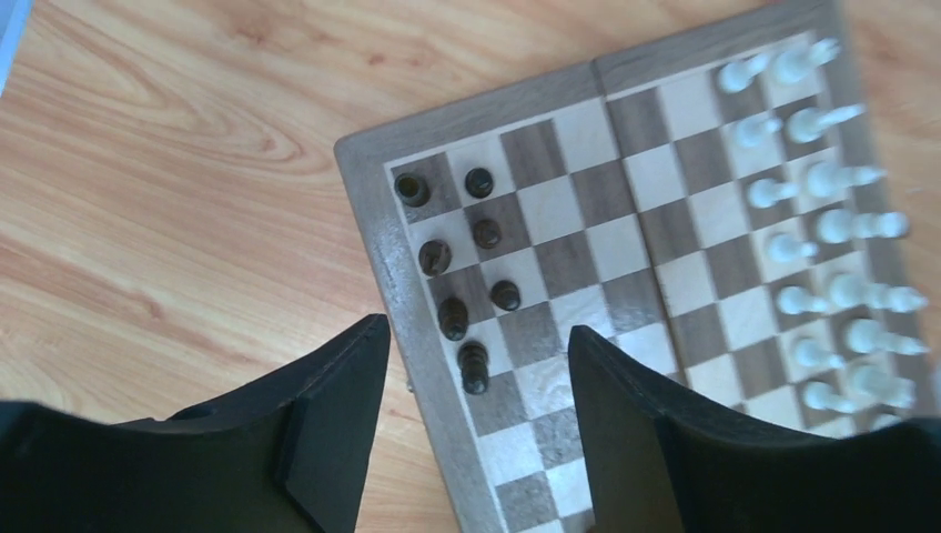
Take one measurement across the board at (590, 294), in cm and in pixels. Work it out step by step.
Real span: about 28.7 cm
Edges: (402, 354), (885, 201)
Span in pixels = sqrt((885 - 402)^2 + (354 - 201)^2) = 507 px
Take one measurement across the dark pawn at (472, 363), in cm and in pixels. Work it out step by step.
Real span: about 2.8 cm
Edges: (471, 342), (474, 394)
Span in pixels = sqrt((474 - 471)^2 + (394 - 342)^2) = 52 px
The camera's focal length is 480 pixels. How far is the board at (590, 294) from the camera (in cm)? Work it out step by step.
Distance from the camera = focal length * real span / span in pixels = 480 * 28.7 / 507 = 27.2 cm
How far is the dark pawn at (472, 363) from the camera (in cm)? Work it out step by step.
Distance from the camera = focal length * real span / span in pixels = 480 * 2.8 / 52 = 25.8 cm
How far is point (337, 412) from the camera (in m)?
0.100
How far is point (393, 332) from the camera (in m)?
0.260
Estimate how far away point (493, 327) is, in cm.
26.1
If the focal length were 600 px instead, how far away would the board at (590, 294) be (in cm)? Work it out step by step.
Distance from the camera = focal length * real span / span in pixels = 600 * 28.7 / 507 = 34.0 cm
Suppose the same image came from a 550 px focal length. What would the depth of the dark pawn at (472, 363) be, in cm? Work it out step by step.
Distance from the camera = focal length * real span / span in pixels = 550 * 2.8 / 52 = 29.6 cm
